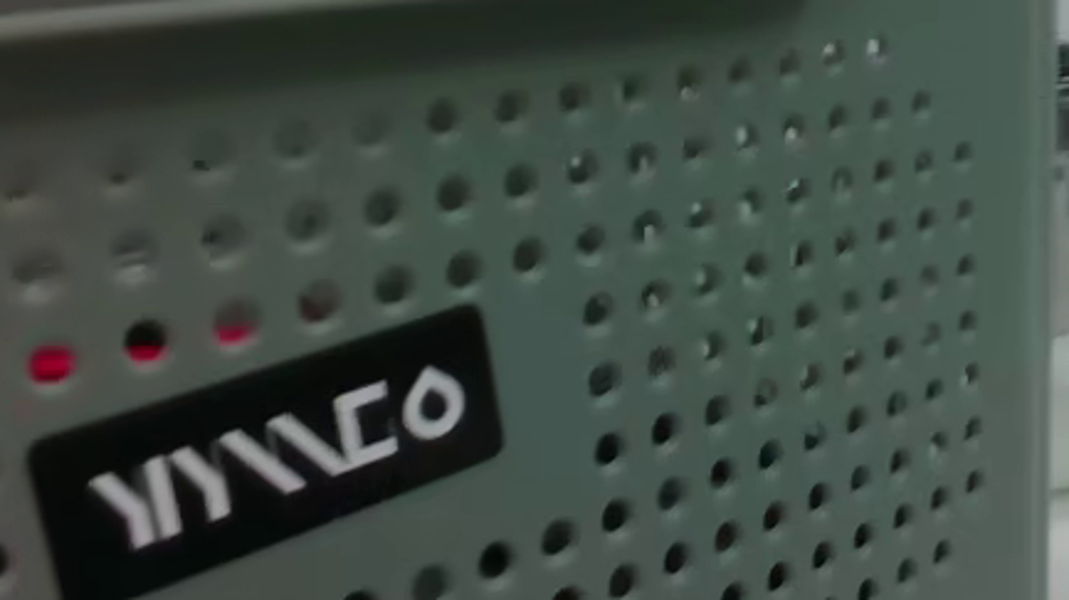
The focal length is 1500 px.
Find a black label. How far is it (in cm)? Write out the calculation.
Position in the image: (161, 492)
Opposite edges: (47, 532), (494, 391)
Size in pixels = √((494 - 47)² + (532 - 391)²) = 469 px
True size ≈ 5.8 cm
Distance from the camera = focal length × true size / size in pixels = 1500 × 5.8 / 469 = 18.6 cm
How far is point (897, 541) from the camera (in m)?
0.264
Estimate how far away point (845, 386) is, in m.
0.251
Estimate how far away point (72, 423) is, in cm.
17.2
